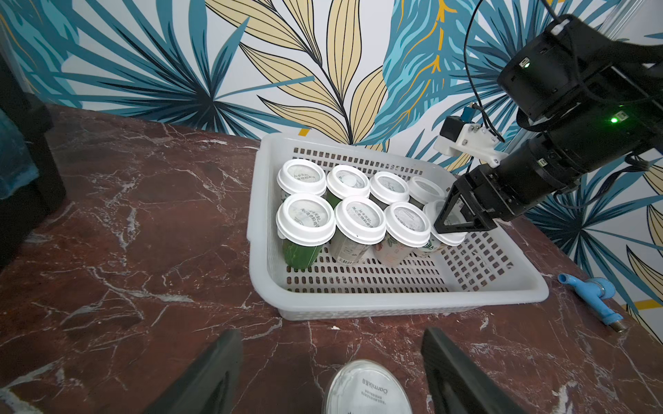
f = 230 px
Is the pale perforated basket near [395, 305] within a radius of 5.8 centimetres around the gripper fingertips? True or false?
false
How far is the yogurt cup near [432, 212] laterally from where the fingertips are? Tell me briefly.
Close to 15.7 centimetres to the right.
Along the viewing direction, how far away is the yogurt cup near [432, 212]? Answer in a sentence.
The depth is 35.8 centimetres.
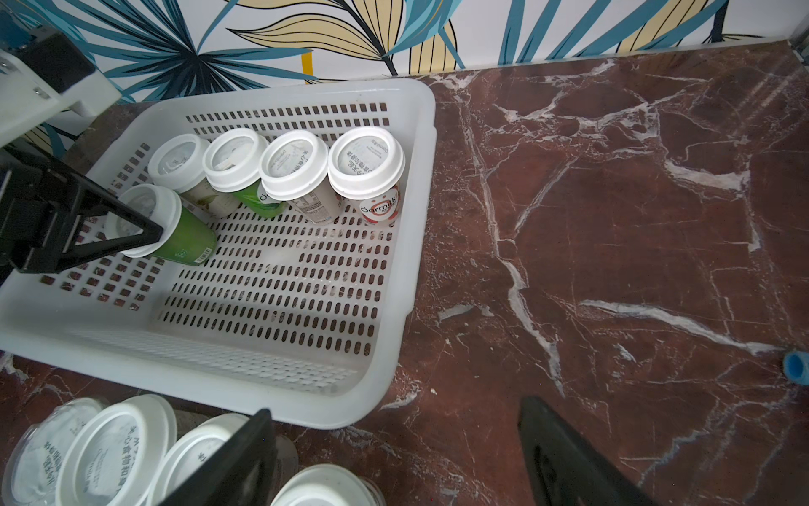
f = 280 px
Is the pale perforated basket near [175, 368] within a radius of 20 centimetres around the gripper fingertips? True or false?
true
How far is the green-bodied yogurt cup near [188, 237] laterally from where the fingertips are? Tell me briefly.
Close to 22.3 centimetres to the left.
Along the viewing direction, how far away is the green-bodied yogurt cup near [188, 237]? Answer in a sentence.
The depth is 30.1 centimetres.
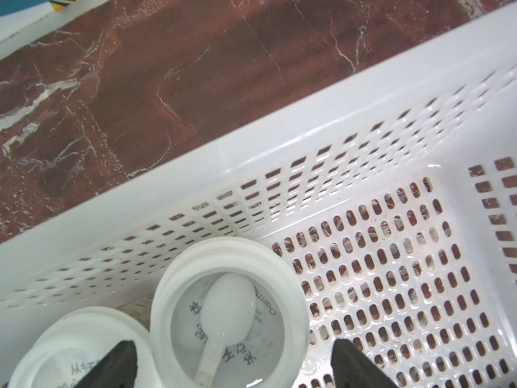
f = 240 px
Is the yogurt cup near [182, 335] within a radius of 1 centimetre around the gripper fingertips? True or false?
false
